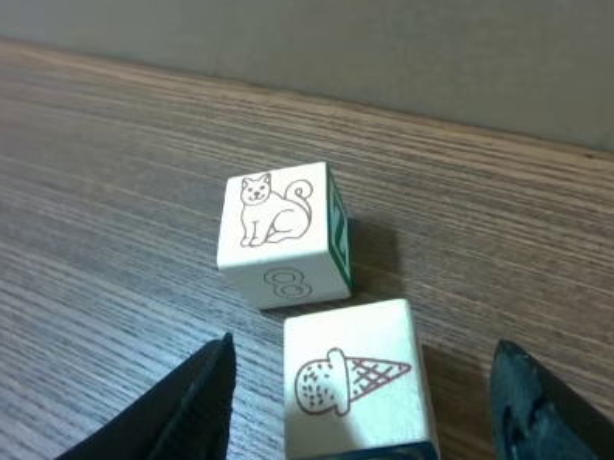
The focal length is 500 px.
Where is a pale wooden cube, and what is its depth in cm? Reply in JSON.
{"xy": [358, 408], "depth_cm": 10.1}
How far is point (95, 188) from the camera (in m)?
0.197
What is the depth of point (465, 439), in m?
0.121
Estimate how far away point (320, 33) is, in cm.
17.8
